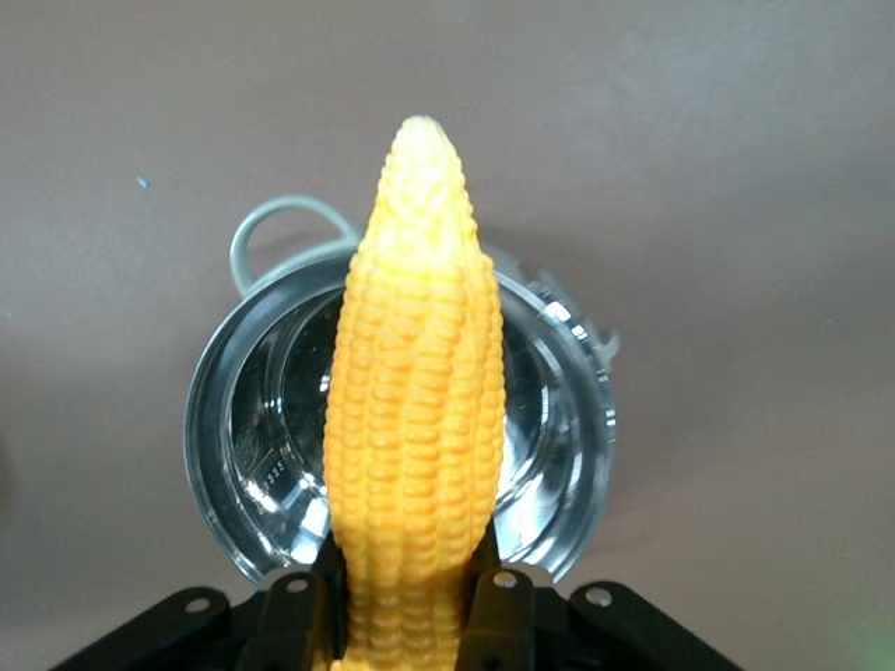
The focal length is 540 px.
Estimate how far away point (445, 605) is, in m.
0.13
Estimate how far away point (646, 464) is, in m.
0.43
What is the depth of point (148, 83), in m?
0.38
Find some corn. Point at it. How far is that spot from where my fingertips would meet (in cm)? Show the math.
Where the fingertips would meet: pixel (415, 534), depth ≈ 16.4 cm
Corn: pixel (414, 408), depth ≈ 12.1 cm
Ahead = object depth - fingertip depth = 12.1 - 16.4 = -4.3 cm
Right of the fingertips ≈ 0.3 cm
Down from the fingertips ≈ -4.4 cm
Distance = √(ahead² + right² + down²) = √((-4.3)² + 0.3² + (-4.4)²) = 6.2 cm
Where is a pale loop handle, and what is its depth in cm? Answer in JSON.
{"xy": [290, 201], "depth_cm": 39.2}
